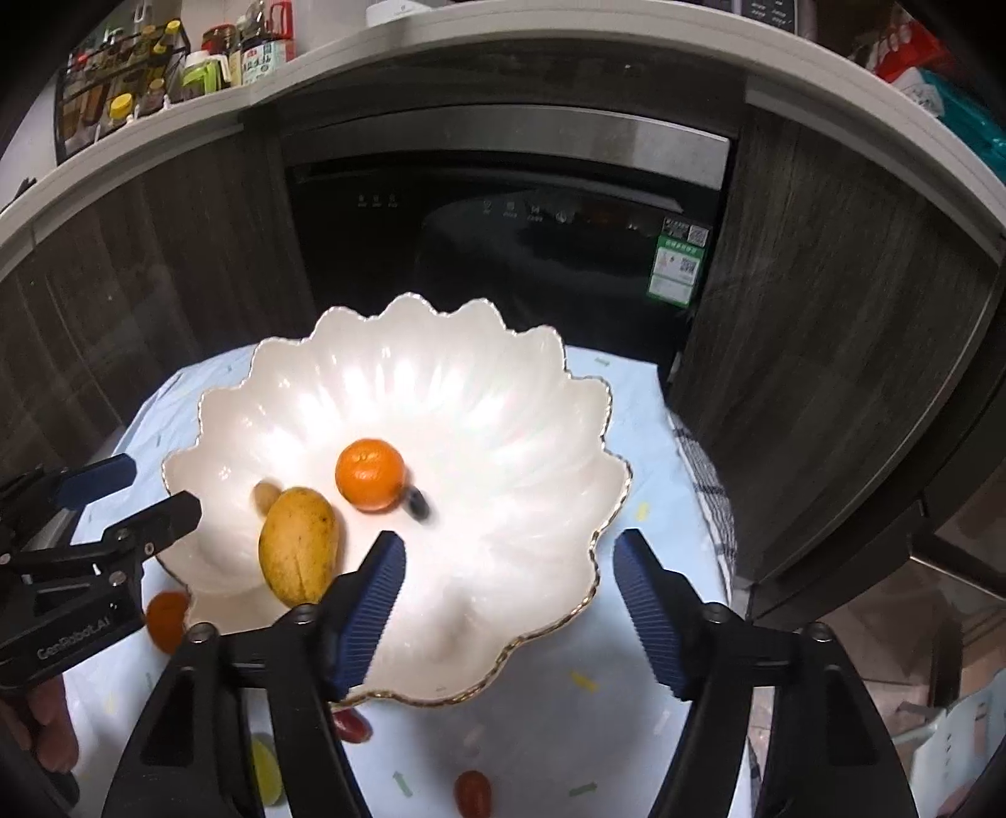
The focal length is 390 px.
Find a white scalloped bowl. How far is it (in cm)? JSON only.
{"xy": [497, 435], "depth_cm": 27.1}
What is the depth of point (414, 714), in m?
0.158
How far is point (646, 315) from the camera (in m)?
0.368
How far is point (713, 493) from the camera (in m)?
0.250
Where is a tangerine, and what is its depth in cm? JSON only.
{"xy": [371, 467], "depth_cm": 21.7}
